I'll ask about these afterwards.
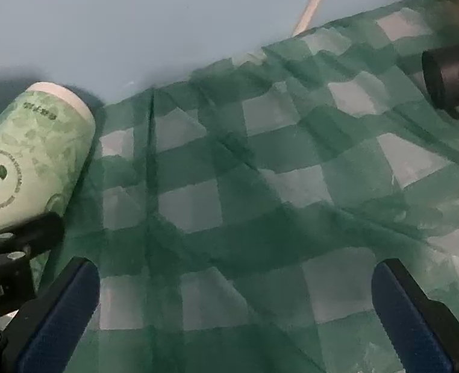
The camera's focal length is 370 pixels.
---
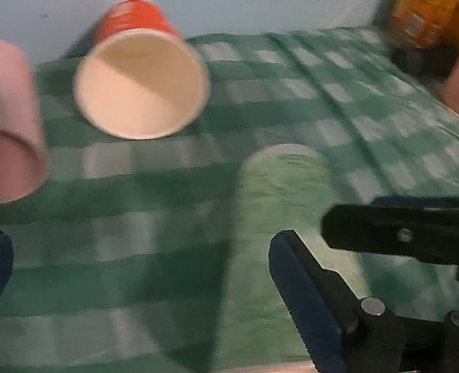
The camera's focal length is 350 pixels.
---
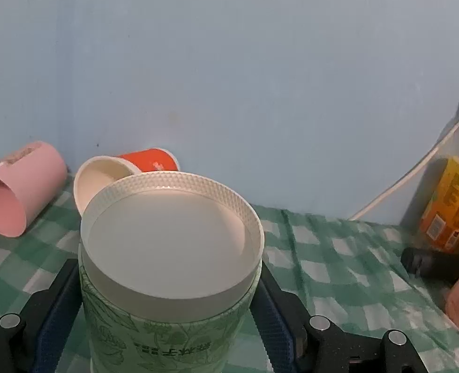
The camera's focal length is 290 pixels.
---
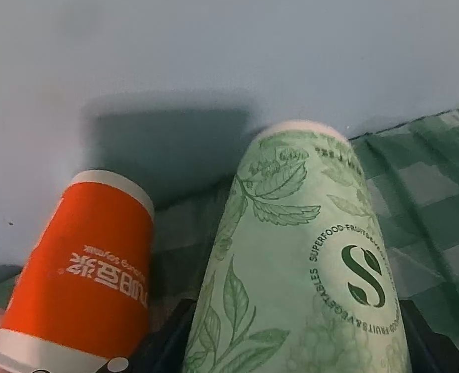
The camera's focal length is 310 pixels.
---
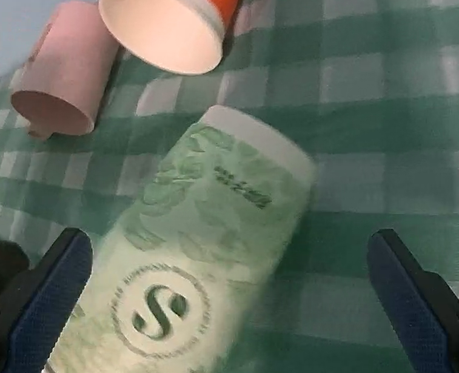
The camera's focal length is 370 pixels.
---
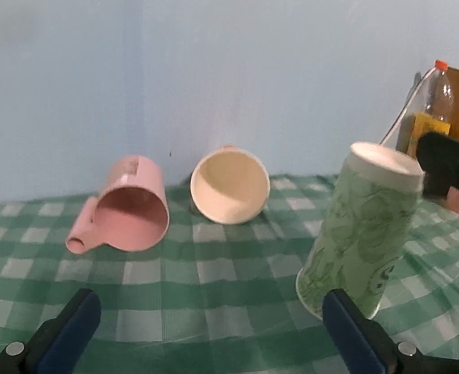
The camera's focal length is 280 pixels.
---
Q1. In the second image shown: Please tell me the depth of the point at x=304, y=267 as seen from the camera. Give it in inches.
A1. About 3.9 in.

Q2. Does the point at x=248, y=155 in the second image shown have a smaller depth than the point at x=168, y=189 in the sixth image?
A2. Yes.

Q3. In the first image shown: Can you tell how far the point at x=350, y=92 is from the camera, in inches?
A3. About 7.9 in.

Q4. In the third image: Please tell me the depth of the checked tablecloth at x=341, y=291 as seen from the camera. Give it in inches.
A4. About 10.9 in.

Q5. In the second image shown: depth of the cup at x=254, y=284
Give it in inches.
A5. About 6.3 in.

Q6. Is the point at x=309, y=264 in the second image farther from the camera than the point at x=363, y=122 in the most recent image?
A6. No.

